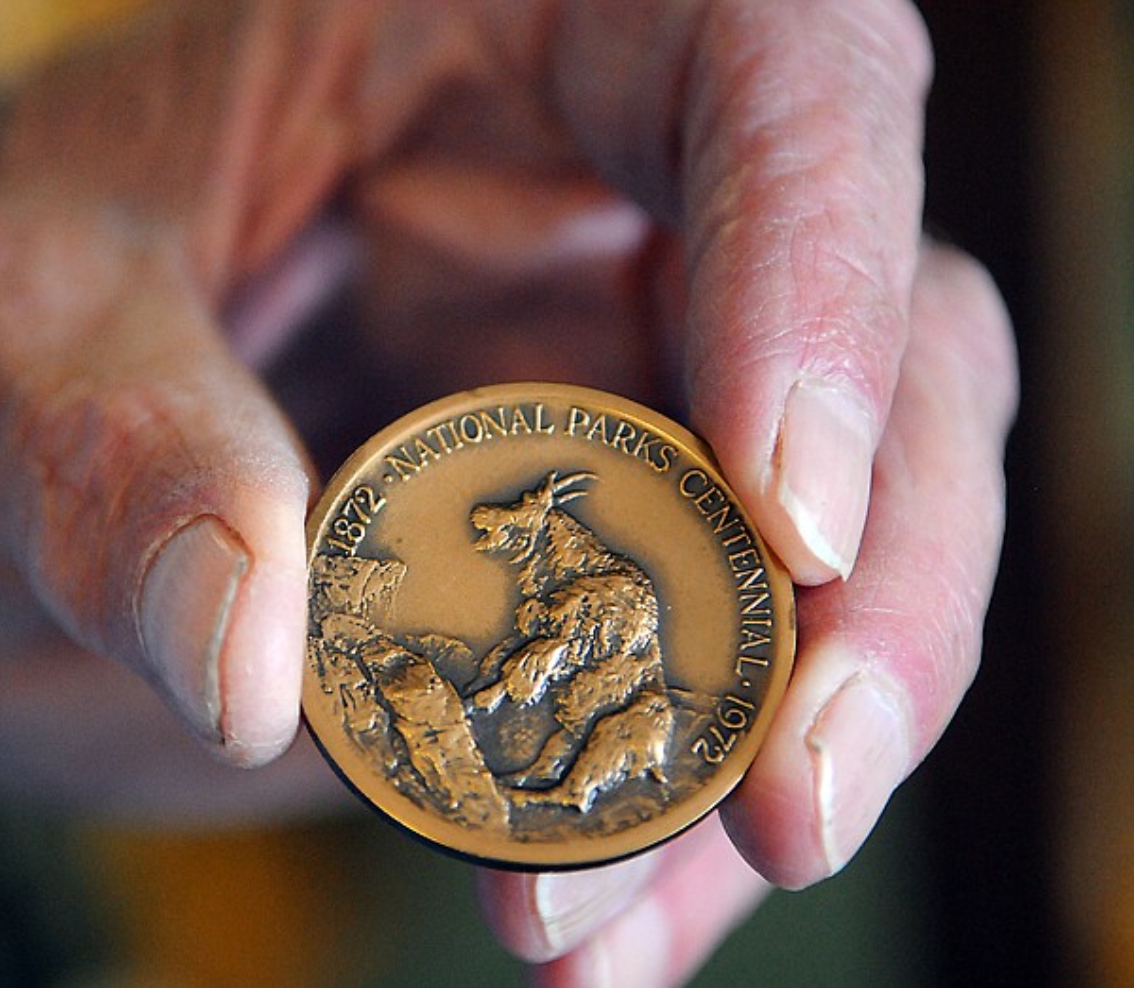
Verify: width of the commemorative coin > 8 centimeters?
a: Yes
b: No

b

